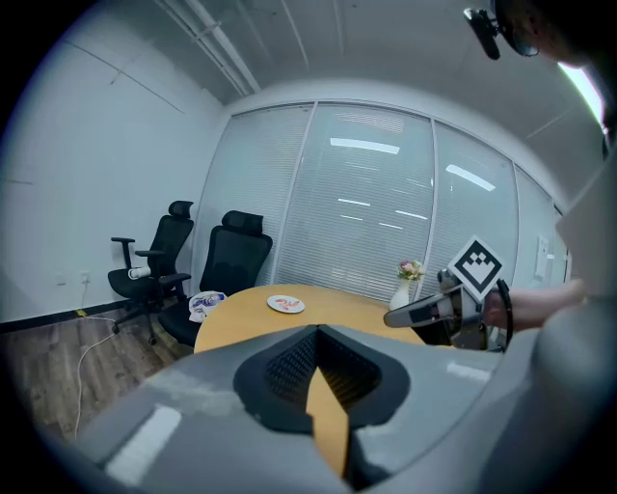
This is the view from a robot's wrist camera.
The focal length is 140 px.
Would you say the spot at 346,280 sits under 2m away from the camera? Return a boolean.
true

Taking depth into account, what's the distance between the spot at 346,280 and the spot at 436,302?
0.857m

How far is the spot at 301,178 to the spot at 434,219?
1.032m

